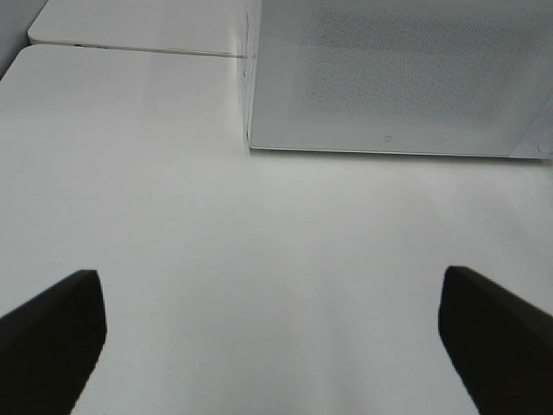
Depth-wise, the spot at pixel (405,309) or the spot at pixel (468,116): which comes first?
=> The spot at pixel (405,309)
Depth of the spot at pixel (384,182) from the viewer?
=> 516 mm
What is the distance between the camera and the microwave located at (398,77)?
=> 458 mm
